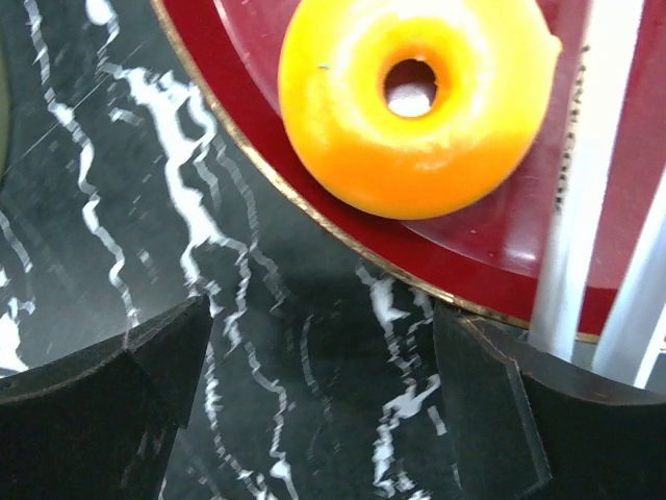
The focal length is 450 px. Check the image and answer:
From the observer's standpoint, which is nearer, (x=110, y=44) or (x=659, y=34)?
(x=659, y=34)

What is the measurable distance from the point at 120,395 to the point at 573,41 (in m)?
0.15

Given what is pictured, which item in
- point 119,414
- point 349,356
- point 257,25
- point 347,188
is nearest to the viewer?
point 119,414

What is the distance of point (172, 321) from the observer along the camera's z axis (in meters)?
0.12

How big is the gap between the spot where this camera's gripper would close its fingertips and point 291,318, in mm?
17

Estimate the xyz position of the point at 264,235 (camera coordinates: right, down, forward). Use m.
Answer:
(-0.024, -0.005, 0.158)

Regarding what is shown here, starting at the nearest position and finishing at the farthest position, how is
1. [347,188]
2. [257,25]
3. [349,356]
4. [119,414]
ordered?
[119,414]
[347,188]
[257,25]
[349,356]

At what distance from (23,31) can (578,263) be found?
0.19 m

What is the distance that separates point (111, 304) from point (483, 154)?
142mm

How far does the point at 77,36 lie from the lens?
15.5 cm

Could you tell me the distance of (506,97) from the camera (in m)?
0.10

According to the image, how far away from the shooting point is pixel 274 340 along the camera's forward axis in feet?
0.54

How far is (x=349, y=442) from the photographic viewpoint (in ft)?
0.55

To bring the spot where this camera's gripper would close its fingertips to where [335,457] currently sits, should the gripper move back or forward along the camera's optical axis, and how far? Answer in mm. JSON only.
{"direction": "forward", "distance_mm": 20}

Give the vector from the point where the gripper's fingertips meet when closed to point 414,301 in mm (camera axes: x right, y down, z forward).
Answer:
(33, -1, 5)

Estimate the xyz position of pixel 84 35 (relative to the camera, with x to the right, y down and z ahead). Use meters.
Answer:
(-0.084, -0.073, 0.155)

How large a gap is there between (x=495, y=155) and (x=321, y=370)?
97 mm

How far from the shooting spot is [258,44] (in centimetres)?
14.0

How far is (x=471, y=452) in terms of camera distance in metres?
0.11

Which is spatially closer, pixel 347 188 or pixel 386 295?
pixel 347 188

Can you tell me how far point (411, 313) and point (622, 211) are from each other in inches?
2.82

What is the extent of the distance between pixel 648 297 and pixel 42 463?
0.13m

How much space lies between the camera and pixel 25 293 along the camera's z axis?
0.18 m

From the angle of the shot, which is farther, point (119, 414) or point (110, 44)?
point (110, 44)

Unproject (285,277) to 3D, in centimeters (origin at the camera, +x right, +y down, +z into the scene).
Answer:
(-1.7, 1.0, 15.9)

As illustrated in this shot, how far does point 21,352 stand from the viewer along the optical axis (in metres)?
0.18

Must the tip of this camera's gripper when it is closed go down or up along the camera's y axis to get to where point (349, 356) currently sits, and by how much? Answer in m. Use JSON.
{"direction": "down", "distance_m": 0.019}
